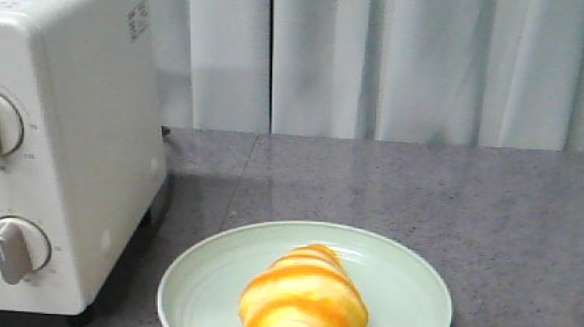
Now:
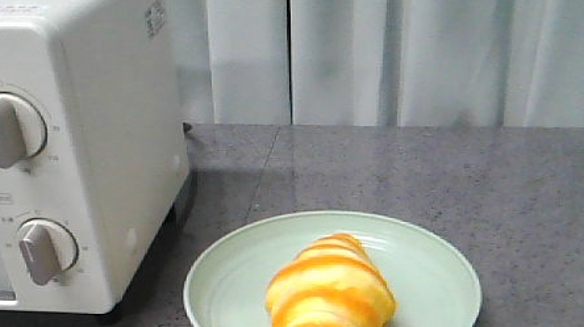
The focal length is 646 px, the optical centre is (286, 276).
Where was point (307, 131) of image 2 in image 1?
[285, 141]
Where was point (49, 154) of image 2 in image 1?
[25, 152]
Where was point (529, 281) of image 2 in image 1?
[499, 298]
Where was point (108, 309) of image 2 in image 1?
[79, 310]
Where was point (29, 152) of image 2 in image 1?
[5, 150]
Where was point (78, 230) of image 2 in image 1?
[51, 230]
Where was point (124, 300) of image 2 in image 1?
[96, 302]
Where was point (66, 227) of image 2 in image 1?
[39, 227]
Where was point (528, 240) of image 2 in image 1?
[499, 258]
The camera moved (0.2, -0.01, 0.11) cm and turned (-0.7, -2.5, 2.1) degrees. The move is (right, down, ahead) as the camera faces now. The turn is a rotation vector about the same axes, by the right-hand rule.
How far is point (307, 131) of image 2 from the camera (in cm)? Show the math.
In image 1: (285, 141)
Lens distortion: small
With the camera's turn undone = (285, 141) rotated by (0.7, 2.5, -2.1) degrees = (308, 132)
Parallax in x = 308 − 307 = 1 px, too small to triangulate
Depth by eye ≈ 72.7 cm
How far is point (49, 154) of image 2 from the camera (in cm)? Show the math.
In image 1: (25, 152)
Lens distortion: small
With the camera's turn undone = (25, 152) rotated by (0.7, 2.5, -2.1) degrees = (52, 155)
Parallax in x = 52 − 49 = 3 px, too small to triangulate
Depth by eye ≈ 35.1 cm
